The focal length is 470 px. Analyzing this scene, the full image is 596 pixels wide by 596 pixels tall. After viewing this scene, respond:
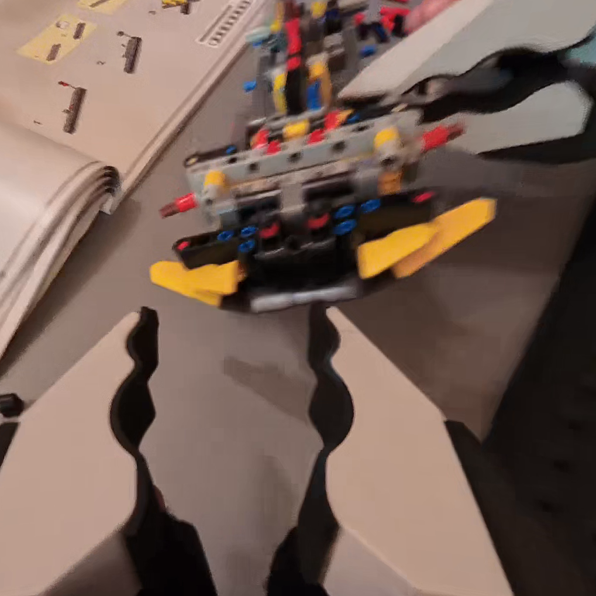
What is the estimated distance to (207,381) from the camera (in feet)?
0.739

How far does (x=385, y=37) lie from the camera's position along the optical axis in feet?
1.358

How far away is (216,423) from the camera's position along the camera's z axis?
0.700 feet

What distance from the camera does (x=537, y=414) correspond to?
0.736ft

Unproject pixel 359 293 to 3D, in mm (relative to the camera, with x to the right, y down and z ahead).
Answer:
(19, 0, 165)

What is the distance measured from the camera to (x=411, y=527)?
71 mm

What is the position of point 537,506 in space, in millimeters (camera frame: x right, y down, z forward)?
(97, 87, 197)

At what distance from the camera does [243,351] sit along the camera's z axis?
23.8cm

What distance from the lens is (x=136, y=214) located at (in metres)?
0.279

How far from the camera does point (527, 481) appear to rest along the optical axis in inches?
7.98

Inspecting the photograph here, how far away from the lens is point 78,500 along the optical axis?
0.224 ft
